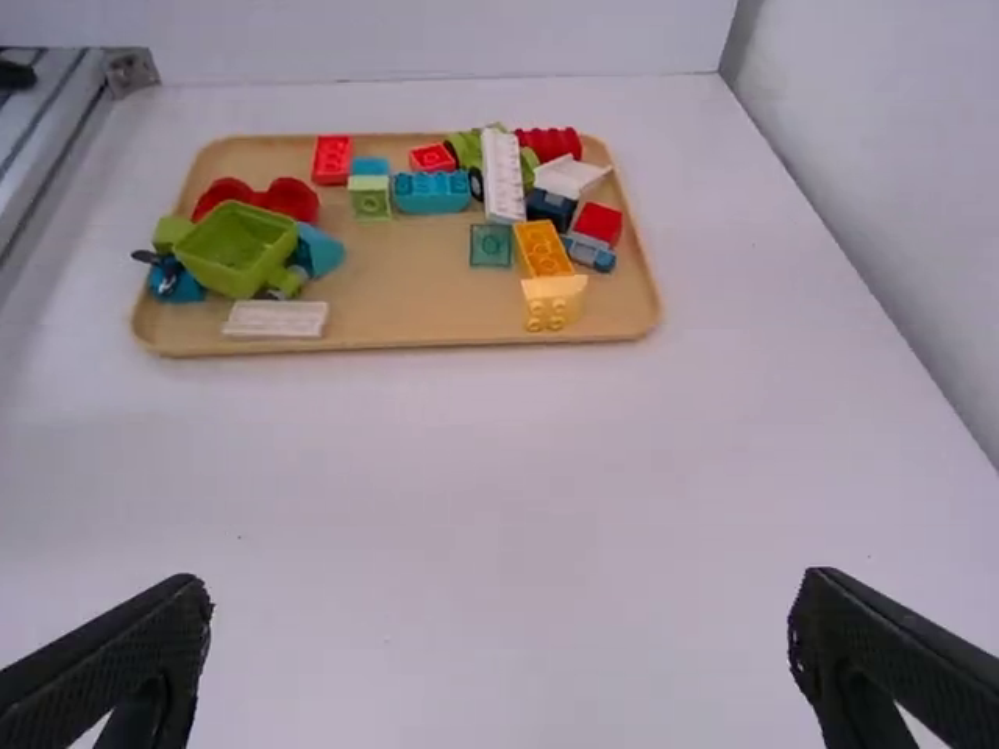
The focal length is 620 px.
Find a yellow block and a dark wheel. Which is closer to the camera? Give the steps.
Yellow block: at (553, 297), depth ~ 42.5 cm
Dark wheel: at (476, 186), depth ~ 52.8 cm
Compare the depths: 42.5 < 52.8
Closer: yellow block
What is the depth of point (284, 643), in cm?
30.9
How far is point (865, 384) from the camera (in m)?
0.432
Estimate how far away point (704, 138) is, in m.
0.630
